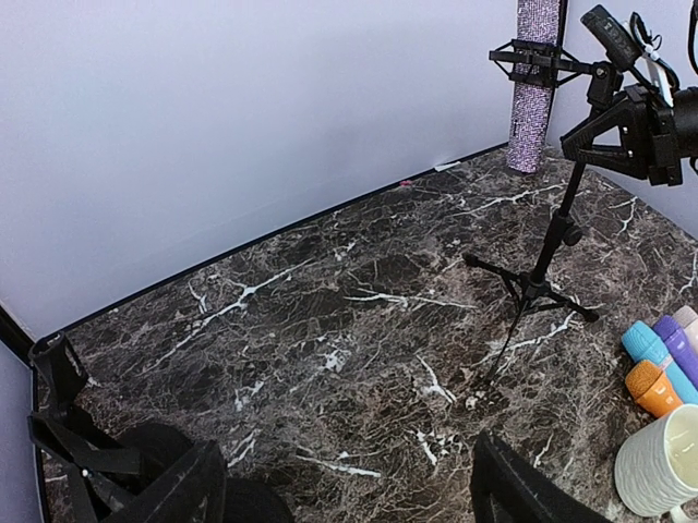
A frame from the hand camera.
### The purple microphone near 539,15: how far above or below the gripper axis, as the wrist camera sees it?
Up by 0.183 m

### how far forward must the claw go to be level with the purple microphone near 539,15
0.244 m

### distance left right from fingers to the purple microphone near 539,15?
Right by 0.166 m

